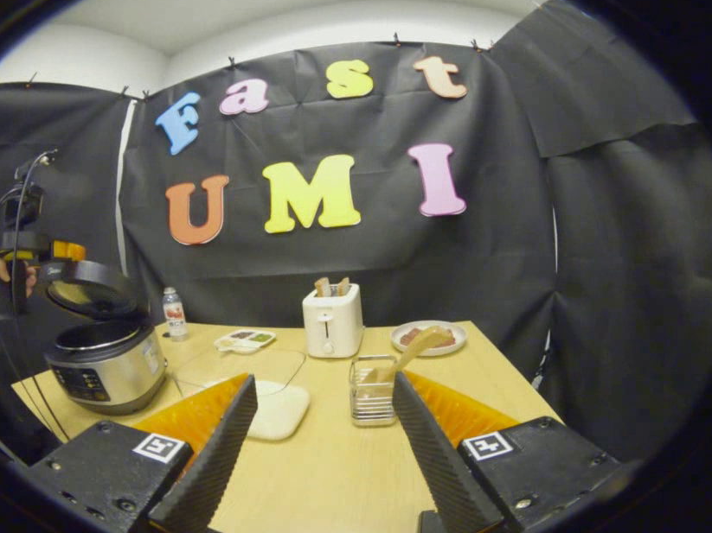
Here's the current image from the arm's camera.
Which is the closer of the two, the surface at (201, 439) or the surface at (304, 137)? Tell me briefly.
The surface at (201, 439) is nearer.
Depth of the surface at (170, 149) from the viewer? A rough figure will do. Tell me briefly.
0.97m from the camera.
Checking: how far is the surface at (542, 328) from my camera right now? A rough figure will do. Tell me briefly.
0.91m.
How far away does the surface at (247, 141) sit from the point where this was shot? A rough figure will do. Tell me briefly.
Estimated at 0.97m.
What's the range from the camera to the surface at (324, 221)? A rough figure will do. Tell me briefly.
It's roughly 0.97m from the lens.
